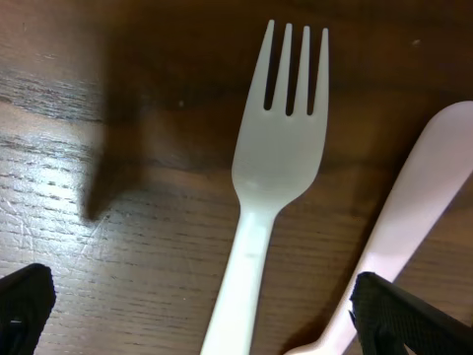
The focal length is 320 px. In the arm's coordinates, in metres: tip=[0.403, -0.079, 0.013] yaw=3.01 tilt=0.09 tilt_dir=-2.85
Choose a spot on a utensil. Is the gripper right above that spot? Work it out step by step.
Utensil: pixel (455, 138)
Spot straight below the gripper: (194, 243)
Offset right in the picture ~ 0.079 m
Offset up in the picture ~ 0.042 m
Picture right, in the arm's axes = (cos(yaw), sin(yaw)) = (cos(3.01), sin(3.01)) = (-0.991, 0.131)
Picture up, in the arm's axes = (-sin(yaw), cos(yaw)) = (-0.131, -0.991)
Move = offset right * picture right + offset up * picture up = 0.079 * (-0.991, 0.131) + 0.042 * (-0.131, -0.991) = (-0.084, -0.031) m
Target = tip + move = (0.403, -0.079) + (-0.084, -0.031) = (0.319, -0.110) m
Distance to move = sqrt((-0.084)**2 + (-0.031)**2) = 0.090 m
Lined up (within 0.02 m)? 0.090 >= 0.02, so no
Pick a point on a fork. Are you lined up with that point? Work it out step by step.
Fork: pixel (278, 153)
Spot straight below the gripper: (194, 243)
Offset right in the picture ~ 0.023 m
Offset up in the picture ~ 0.038 m
Picture right, in the arm's axes = (cos(yaw), sin(yaw)) = (cos(3.01), sin(3.01)) = (-0.991, 0.131)
Picture up, in the arm's axes = (-sin(yaw), cos(yaw)) = (-0.131, -0.991)
Move = offset right * picture right + offset up * picture up = 0.023 * (-0.991, 0.131) + 0.038 * (-0.131, -0.991) = (-0.028, -0.035) m
Target = tip + move = (0.403, -0.079) + (-0.028, -0.035) = (0.375, -0.114) m
Distance to move = sqrt((-0.028)**2 + (-0.035)**2) = 0.045 m
Lined up (within 0.02 m)? 0.045 >= 0.02, so no
